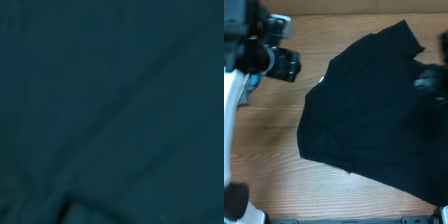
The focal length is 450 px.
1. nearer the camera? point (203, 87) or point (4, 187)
point (4, 187)
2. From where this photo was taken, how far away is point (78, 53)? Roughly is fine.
39 cm
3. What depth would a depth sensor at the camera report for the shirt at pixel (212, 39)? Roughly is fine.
44 cm
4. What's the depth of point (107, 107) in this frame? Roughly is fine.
40 cm
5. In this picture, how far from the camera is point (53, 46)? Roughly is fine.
38 cm
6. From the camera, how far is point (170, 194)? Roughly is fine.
42 cm
